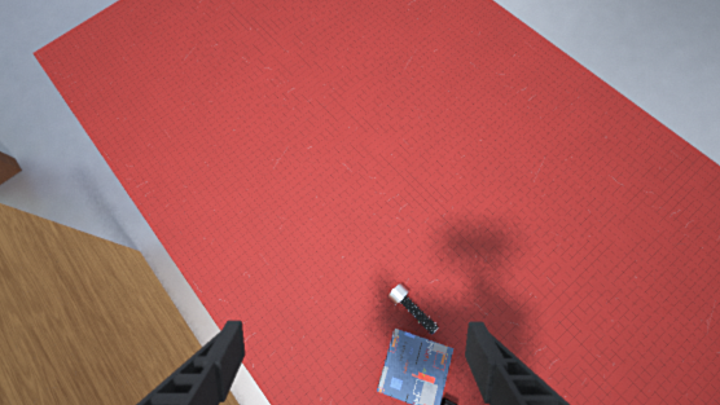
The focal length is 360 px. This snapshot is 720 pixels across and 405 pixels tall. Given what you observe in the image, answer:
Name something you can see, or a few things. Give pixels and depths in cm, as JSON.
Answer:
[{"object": "box", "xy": [415, 370], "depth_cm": 40.0}]

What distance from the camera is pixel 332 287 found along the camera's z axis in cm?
47.3

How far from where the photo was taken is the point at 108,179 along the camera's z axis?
1375 mm

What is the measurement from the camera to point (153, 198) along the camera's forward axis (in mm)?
531

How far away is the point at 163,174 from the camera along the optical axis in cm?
54.4

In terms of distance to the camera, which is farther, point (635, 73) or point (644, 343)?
point (635, 73)

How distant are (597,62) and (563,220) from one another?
128.2 cm

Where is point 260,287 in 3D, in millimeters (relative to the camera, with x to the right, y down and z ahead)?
(-132, 114, 478)

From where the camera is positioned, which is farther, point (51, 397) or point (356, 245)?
point (51, 397)

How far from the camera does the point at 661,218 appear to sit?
1.584 feet

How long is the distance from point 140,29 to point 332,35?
0.341 m

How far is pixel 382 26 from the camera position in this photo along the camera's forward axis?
2.027ft

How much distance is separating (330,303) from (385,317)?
0.072m

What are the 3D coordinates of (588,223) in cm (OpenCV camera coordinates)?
(30.3, 2.9, 48.5)

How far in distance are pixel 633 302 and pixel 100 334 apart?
0.968m

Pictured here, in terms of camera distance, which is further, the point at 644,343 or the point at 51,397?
the point at 51,397

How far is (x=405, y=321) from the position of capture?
17.87 inches

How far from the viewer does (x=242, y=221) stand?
1.676 feet
